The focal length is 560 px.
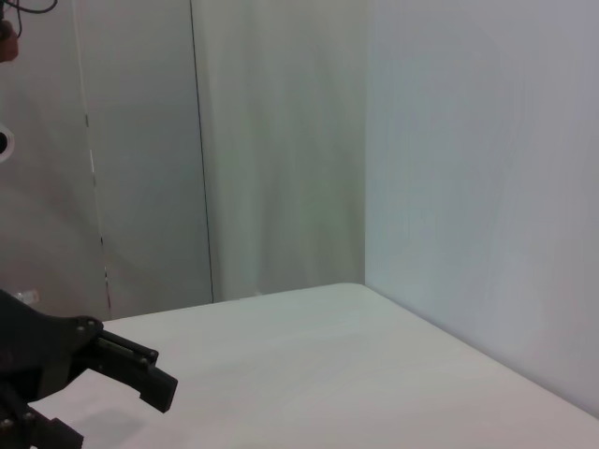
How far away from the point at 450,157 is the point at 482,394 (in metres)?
0.253

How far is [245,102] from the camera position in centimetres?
120.9

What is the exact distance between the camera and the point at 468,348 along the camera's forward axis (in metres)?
0.621

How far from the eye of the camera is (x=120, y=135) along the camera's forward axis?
1.410 meters

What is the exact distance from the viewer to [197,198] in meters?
1.514

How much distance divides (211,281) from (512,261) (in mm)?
1142

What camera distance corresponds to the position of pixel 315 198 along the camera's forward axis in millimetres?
989

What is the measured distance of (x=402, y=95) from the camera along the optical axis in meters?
0.697

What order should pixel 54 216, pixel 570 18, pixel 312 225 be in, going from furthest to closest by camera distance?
pixel 54 216 → pixel 312 225 → pixel 570 18

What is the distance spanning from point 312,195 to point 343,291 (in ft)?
0.798

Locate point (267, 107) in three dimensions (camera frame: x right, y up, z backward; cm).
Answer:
(-7.6, 23.4, -111.7)

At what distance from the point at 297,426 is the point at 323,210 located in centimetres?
52.8

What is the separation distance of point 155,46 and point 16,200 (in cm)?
49.8

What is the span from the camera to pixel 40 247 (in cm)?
139.9

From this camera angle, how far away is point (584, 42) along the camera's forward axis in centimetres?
45.4

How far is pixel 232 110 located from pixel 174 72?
0.249 metres

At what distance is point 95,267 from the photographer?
4.785ft

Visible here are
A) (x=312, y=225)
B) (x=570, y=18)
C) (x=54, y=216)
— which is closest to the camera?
(x=570, y=18)

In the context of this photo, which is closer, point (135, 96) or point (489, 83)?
point (489, 83)

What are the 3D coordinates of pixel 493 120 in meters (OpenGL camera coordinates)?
(0.185, 0.104, -0.562)

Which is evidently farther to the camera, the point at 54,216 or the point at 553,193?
the point at 54,216

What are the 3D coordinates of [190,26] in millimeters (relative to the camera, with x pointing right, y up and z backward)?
(-287, 496, -1420)
